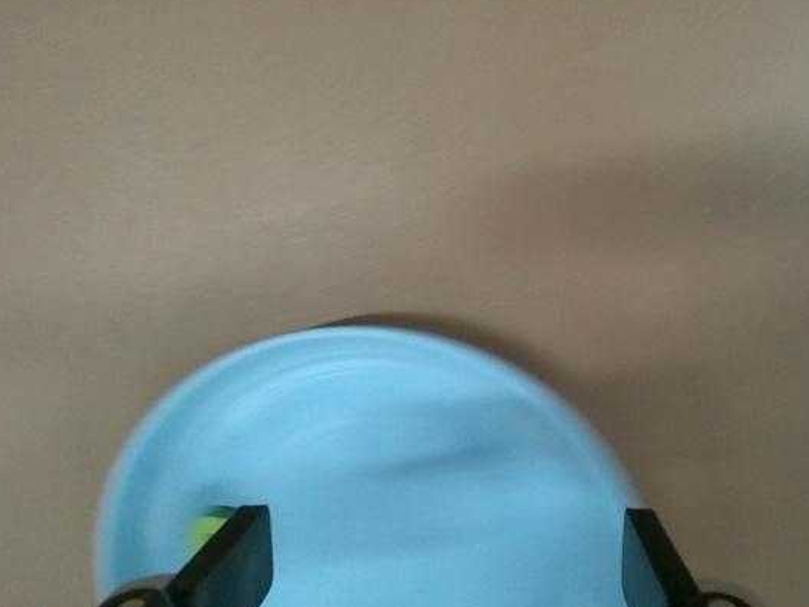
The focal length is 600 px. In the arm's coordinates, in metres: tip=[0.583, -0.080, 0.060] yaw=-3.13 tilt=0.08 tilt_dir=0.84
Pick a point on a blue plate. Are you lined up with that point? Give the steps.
Blue plate: at (446, 501)
Where the gripper would land: (465, 456)
Error right in the image: about -0.008 m
Error up in the image: about -0.019 m
Image right, in the arm's axes = (cos(yaw), sin(yaw)) = (cos(-3.13), sin(-3.13)) = (-1.000, -0.012)
Image up, in the arm's axes = (-sin(yaw), cos(yaw)) = (0.012, -1.000)
Move = error right * image right + error up * image up = -0.008 * (-1.000, -0.012) + (-0.019) * (0.012, -1.000) = (0.008, 0.019) m
Target = tip + move = (0.583, -0.080) + (0.008, 0.019) = (0.591, -0.061) m
Length of the move = sqrt(0.008^2 + 0.019^2) = 0.021 m
Lined up (within 0.02 m)? 0.021 >= 0.02, so no
